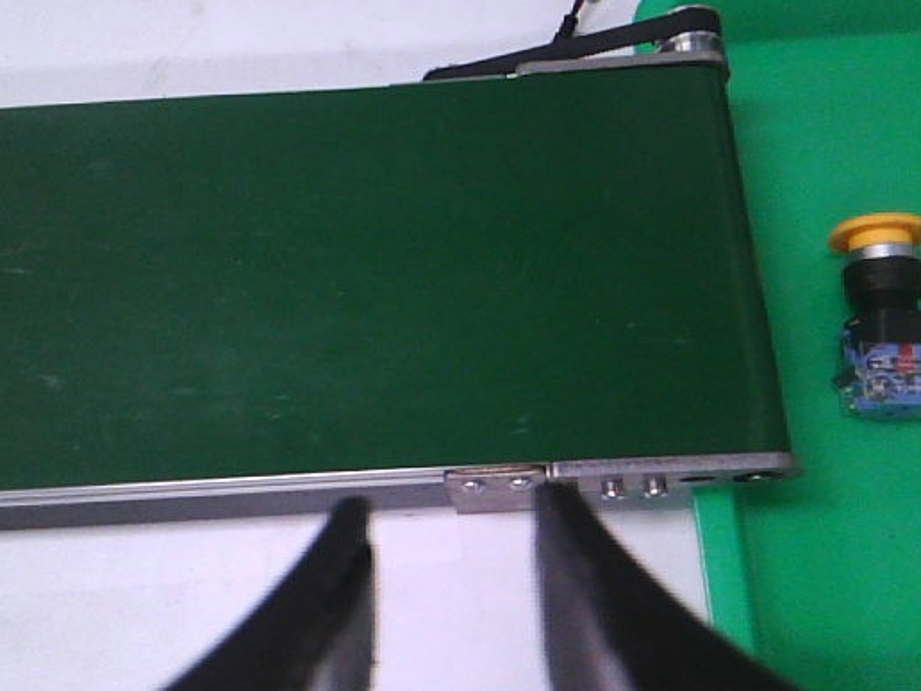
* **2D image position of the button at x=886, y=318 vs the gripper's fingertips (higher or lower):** higher
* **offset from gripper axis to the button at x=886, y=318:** 0.16 m to the right, then 0.04 m down
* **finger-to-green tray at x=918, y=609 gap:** 0.27 m
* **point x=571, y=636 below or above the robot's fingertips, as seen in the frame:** below
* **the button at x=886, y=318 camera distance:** 0.33 m
